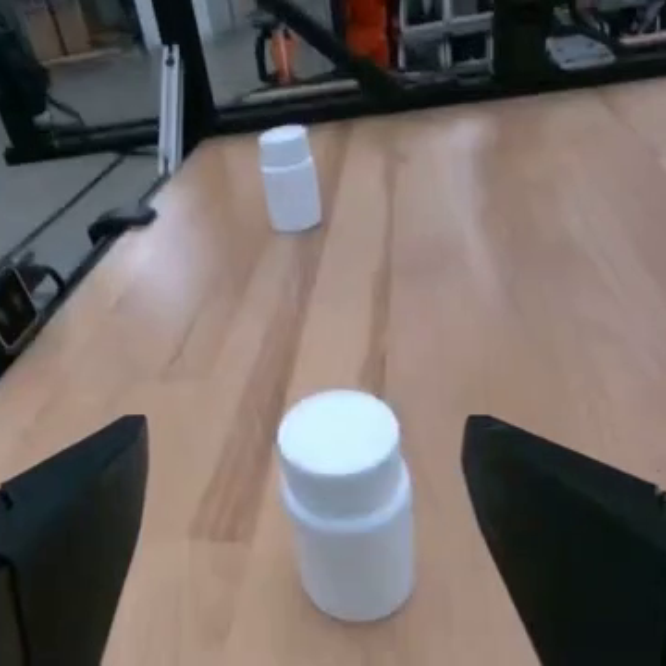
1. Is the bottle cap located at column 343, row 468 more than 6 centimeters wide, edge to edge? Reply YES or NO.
NO
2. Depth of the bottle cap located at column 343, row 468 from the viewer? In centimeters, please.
That's 16.6 centimeters.
